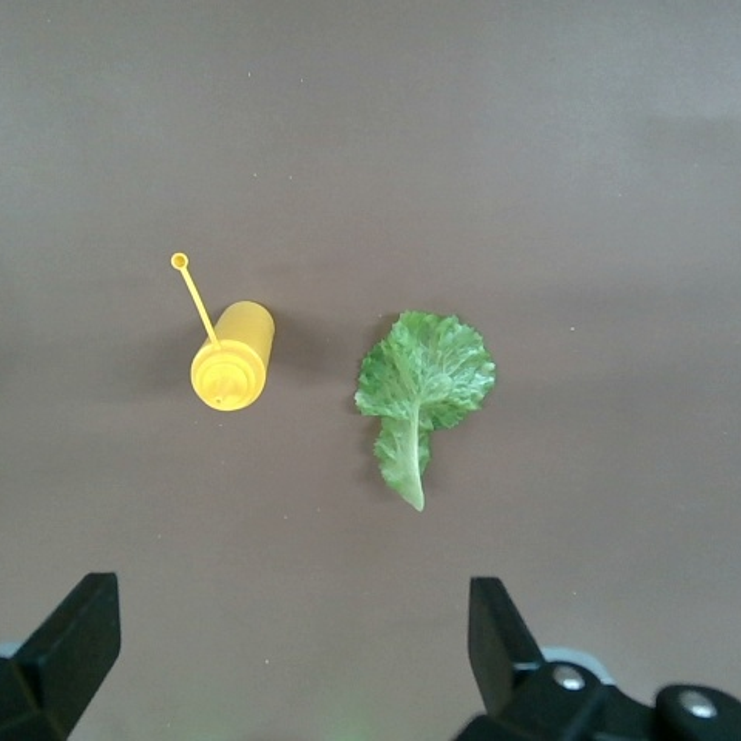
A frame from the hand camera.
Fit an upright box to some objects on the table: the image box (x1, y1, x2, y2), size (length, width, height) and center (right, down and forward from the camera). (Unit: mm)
1. yellow cup with straw: [171, 253, 275, 411], [98, 46, 153], [-116, -34, 428] mm
2. green lettuce leaf: [355, 312, 496, 511], [149, 105, 37], [39, 23, 523] mm

